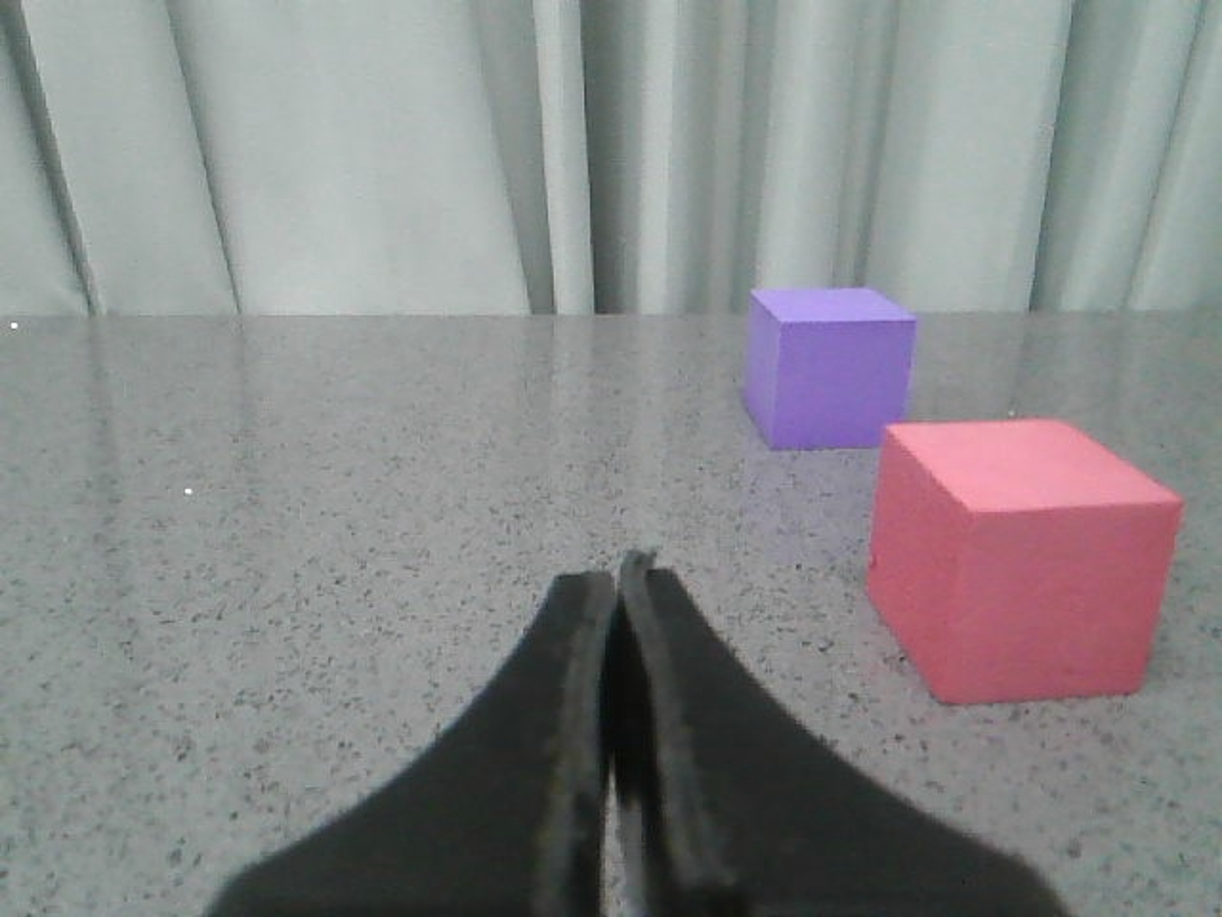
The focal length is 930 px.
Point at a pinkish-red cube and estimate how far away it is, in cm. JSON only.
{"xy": [1020, 549], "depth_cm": 24.3}
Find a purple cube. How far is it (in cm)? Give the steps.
Position in the image: (829, 352)
Edge pixels: (745, 368), (909, 368)
Size in the image = 909 − 745 = 164 px
Actual size ≈ 7.8 cm
Depth = focal length × actual size ÷ size in the image = 930 × 7.8 ÷ 164 = 44.2 cm
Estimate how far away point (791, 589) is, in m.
0.31
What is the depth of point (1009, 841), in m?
0.22
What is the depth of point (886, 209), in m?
0.67
